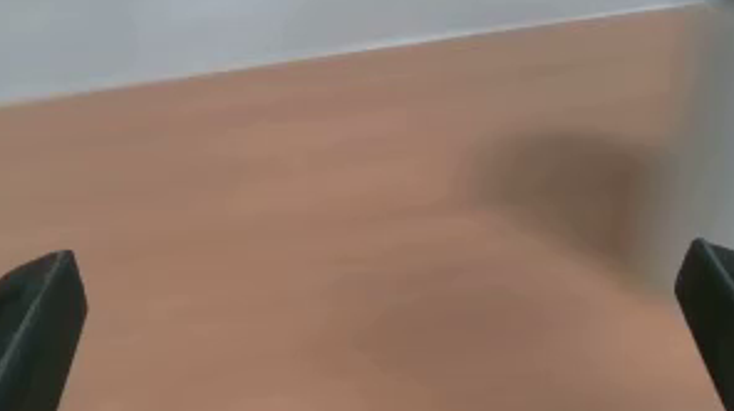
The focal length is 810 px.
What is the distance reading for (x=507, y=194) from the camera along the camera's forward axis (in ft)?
2.188

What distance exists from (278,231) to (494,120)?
268 mm

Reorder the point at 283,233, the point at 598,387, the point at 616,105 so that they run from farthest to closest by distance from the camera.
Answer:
the point at 616,105, the point at 283,233, the point at 598,387

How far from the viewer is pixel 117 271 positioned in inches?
23.29

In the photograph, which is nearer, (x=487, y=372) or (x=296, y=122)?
(x=487, y=372)

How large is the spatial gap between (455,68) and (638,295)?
43.5 cm

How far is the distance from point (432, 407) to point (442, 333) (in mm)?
68

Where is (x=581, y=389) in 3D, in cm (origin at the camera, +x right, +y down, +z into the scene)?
(12.4, 10.7, 46.5)

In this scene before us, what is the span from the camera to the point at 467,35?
0.990 meters

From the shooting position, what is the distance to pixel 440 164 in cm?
71.5

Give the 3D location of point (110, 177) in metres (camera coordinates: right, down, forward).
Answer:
(-0.230, -0.025, 0.725)

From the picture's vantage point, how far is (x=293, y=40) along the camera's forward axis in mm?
935

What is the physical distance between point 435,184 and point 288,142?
0.160 m

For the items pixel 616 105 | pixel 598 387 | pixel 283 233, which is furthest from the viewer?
pixel 616 105

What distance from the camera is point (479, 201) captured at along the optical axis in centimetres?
65.7

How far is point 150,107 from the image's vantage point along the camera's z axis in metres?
0.857

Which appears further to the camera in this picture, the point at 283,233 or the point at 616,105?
the point at 616,105

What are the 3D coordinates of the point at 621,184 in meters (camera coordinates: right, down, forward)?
(0.203, -0.016, 0.667)

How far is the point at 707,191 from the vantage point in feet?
1.574

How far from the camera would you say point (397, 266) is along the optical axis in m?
0.583

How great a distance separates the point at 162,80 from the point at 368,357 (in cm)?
53.2

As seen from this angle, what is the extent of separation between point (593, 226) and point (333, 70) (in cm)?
40.4

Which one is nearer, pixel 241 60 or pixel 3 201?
pixel 3 201
